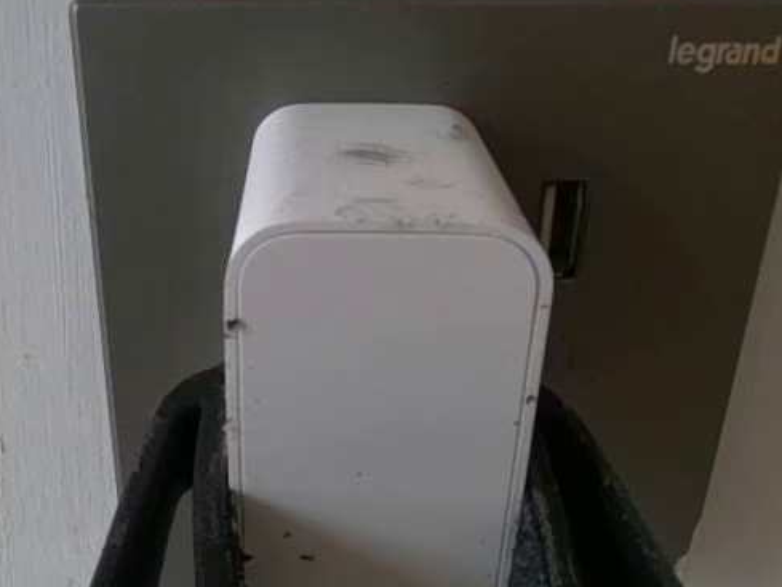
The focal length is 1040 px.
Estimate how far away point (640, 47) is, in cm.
12.3
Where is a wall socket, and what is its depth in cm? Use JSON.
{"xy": [688, 176], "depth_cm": 13.0}
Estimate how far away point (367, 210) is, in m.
0.095
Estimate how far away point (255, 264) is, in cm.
9.4
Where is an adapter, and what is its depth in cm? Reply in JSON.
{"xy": [386, 402], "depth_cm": 10.0}
